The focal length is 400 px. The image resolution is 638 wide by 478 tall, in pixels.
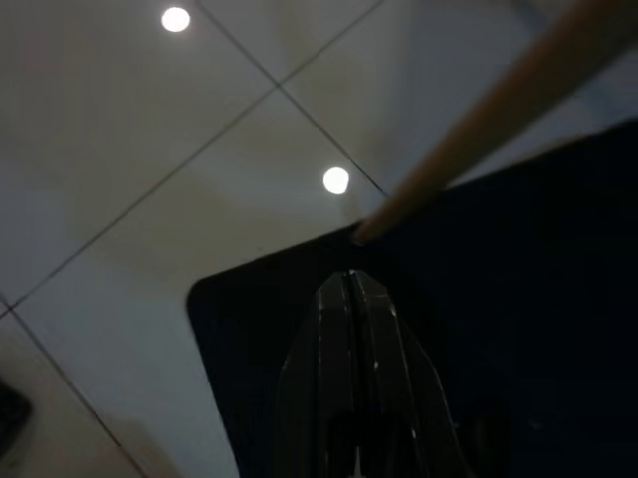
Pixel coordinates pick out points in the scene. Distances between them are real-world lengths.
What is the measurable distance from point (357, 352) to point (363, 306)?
1.0cm

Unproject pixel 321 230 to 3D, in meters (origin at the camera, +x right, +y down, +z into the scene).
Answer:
(0.003, -0.013, 0.660)

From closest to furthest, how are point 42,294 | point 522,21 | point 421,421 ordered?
1. point 421,421
2. point 42,294
3. point 522,21

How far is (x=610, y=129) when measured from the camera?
76.3 centimetres

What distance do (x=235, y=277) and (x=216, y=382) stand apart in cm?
16.7

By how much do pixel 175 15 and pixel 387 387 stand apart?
2.793 feet

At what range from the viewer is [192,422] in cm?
59.8

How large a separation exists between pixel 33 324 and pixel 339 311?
2.296ft

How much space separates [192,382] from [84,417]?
169 millimetres

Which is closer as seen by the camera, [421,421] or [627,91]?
[421,421]

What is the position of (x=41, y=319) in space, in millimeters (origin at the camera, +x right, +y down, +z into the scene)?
(-439, 128, 607)

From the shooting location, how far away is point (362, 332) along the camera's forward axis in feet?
0.261

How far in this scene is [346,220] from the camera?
665 millimetres

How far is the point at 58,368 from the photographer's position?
59.6cm

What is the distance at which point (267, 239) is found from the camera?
2.143 ft

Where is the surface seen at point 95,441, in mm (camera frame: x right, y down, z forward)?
(-340, 308, 582)

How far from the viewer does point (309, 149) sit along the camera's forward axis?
68.3cm

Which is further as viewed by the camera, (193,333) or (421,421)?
(193,333)

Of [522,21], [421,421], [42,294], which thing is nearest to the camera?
[421,421]

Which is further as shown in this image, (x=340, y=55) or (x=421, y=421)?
(x=340, y=55)

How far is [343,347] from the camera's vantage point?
3.11 inches

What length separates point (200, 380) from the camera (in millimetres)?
609

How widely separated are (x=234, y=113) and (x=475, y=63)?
0.497 metres
